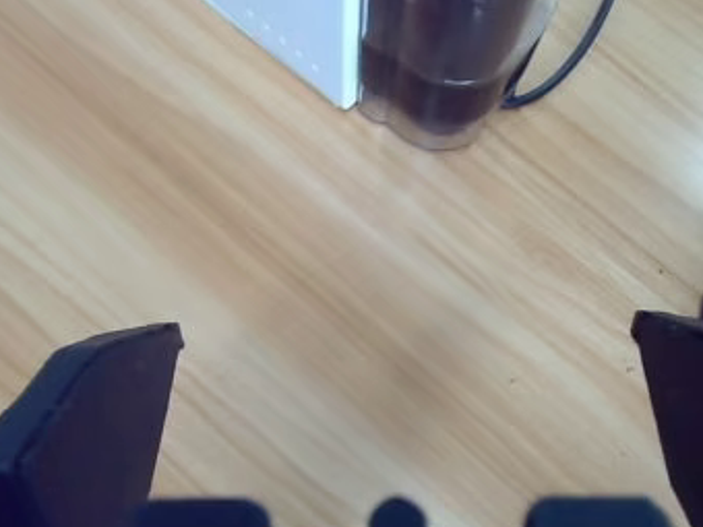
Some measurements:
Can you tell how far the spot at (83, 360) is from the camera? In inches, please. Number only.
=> 3.6
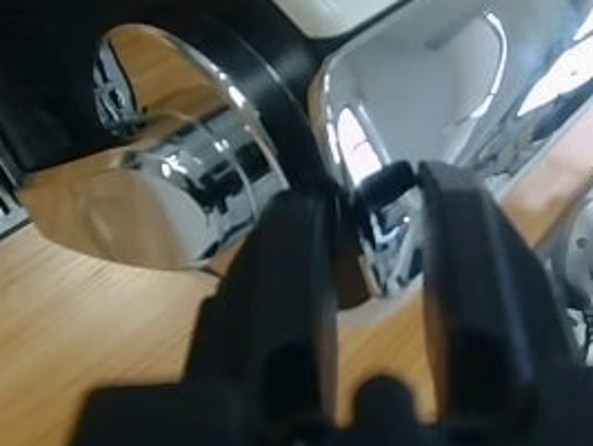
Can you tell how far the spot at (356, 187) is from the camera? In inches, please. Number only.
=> 4.6
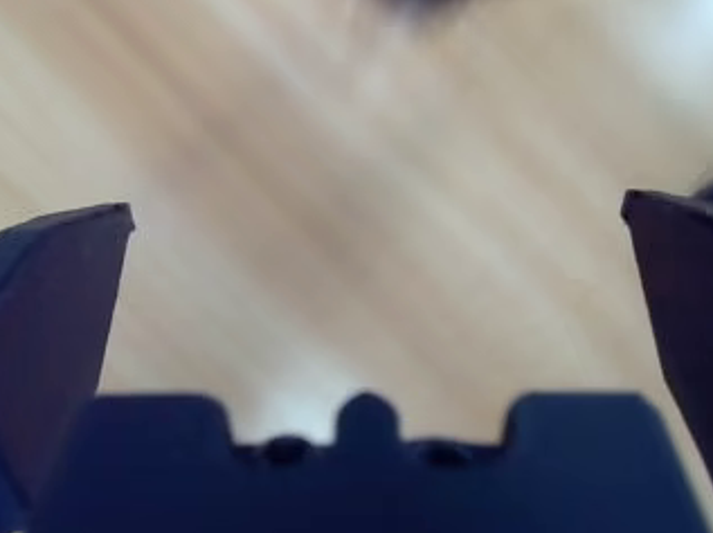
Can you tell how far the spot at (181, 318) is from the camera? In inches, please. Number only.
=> 12.5
